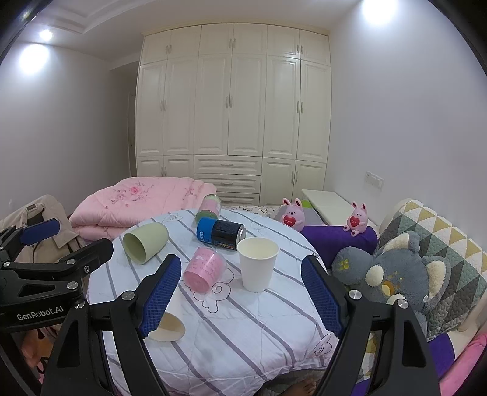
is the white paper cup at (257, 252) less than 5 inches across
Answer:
yes
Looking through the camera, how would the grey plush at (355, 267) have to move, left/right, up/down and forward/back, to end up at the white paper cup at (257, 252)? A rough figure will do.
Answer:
left: 18 inches / up: 7 inches / back: 13 inches
